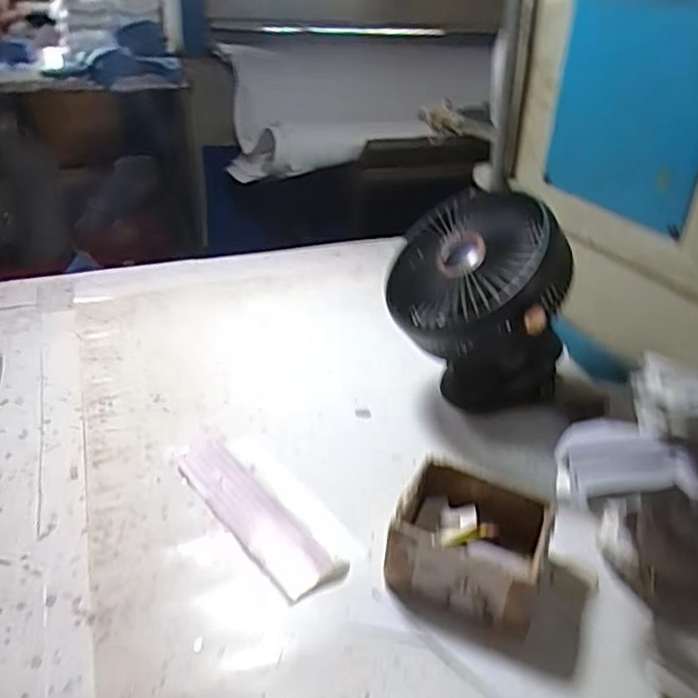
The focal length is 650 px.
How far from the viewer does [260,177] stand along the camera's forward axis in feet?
8.384

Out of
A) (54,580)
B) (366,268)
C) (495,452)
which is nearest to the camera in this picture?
(54,580)

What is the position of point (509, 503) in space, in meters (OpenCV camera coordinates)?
(0.142, 0.136, 0.573)

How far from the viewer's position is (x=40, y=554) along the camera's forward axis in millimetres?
561

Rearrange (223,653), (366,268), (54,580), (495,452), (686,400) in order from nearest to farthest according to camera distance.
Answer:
(686,400), (223,653), (54,580), (495,452), (366,268)

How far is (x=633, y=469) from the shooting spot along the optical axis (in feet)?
1.532

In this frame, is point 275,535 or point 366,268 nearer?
point 275,535

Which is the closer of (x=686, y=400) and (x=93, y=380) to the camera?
(x=686, y=400)

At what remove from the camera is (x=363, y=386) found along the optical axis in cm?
79.3

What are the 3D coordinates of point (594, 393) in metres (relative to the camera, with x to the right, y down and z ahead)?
(0.301, 0.055, 0.792)

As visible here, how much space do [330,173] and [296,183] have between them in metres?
0.163

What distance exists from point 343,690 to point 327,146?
1.940m

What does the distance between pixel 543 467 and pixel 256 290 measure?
20.92 inches

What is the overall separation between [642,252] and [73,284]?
82.8cm

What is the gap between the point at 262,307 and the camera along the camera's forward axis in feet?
3.170

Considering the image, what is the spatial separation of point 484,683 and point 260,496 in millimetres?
266

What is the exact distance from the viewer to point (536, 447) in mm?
715

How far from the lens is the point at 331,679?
0.471m

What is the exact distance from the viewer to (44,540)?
57.3cm

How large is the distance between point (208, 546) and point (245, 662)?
0.409 ft

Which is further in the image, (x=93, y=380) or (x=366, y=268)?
(x=366, y=268)

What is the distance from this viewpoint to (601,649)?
499mm

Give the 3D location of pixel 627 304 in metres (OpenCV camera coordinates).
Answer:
(0.392, -0.063, 0.910)
